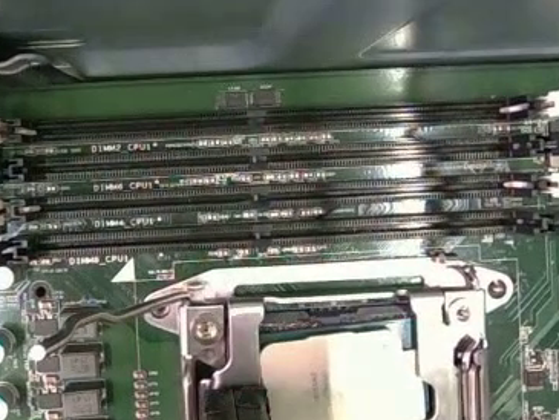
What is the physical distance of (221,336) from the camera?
0.16 m

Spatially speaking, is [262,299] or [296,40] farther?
[262,299]

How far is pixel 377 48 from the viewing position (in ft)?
0.51

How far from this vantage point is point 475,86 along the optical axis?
175mm

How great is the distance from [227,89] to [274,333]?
0.220 feet

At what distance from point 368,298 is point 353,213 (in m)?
0.02

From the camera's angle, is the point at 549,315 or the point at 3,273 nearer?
the point at 3,273

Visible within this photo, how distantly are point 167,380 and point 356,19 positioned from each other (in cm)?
10.7

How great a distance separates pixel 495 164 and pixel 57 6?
12.4cm

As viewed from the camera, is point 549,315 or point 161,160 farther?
point 549,315

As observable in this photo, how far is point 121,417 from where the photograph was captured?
16.7 cm

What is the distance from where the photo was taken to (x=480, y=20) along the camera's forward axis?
133mm

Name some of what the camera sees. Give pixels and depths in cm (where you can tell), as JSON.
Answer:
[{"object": "cpu", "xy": [239, 406], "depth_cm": 14.8}, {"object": "thin wire lever", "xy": [69, 328]}]

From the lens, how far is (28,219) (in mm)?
156

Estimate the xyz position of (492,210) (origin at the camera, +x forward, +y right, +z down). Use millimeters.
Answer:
(177, 58, 0)

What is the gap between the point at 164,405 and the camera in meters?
0.17

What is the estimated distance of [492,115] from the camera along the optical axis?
17.4 centimetres

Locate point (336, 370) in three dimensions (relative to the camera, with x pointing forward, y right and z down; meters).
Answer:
(0.168, 0.015, 0.043)
